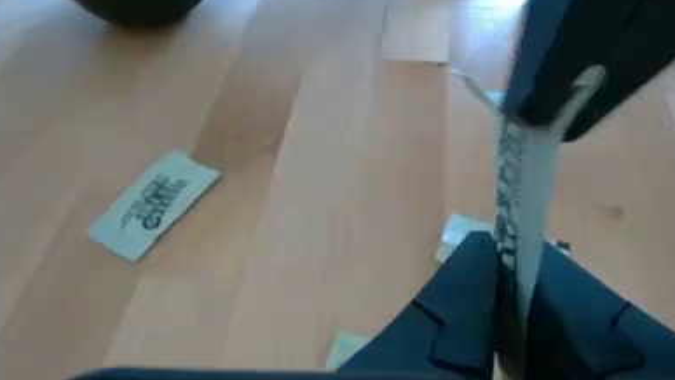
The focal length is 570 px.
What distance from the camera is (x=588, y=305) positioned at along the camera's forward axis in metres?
0.07

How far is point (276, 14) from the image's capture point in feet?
1.35

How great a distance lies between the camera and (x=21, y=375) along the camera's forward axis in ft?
0.84

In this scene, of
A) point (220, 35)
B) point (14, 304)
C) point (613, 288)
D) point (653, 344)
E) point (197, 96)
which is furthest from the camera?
point (220, 35)

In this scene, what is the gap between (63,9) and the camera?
43.0 centimetres

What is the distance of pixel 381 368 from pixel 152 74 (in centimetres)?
35.2

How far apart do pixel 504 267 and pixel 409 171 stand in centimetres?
22.1

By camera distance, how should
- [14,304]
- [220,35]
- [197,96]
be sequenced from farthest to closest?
1. [220,35]
2. [197,96]
3. [14,304]

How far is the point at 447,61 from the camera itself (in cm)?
36.8

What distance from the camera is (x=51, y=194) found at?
0.32 meters

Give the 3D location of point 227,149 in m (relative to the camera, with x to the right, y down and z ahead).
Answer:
(-0.060, -0.023, 0.329)

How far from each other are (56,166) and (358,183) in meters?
0.16

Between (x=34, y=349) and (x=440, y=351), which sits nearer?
(x=440, y=351)

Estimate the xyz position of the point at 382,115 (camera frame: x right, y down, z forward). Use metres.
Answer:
(0.028, -0.045, 0.338)

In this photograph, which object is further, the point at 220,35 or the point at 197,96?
the point at 220,35

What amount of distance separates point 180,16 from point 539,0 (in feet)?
1.22

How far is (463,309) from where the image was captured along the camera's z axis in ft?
0.23

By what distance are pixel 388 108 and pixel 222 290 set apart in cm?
14.3

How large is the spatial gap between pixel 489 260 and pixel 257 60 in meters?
0.32

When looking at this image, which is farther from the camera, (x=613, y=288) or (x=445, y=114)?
(x=445, y=114)

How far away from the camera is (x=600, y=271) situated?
258 mm

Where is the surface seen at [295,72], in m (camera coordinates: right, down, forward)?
(-0.026, -0.076, 0.370)

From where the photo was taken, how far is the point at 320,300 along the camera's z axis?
10.37 inches
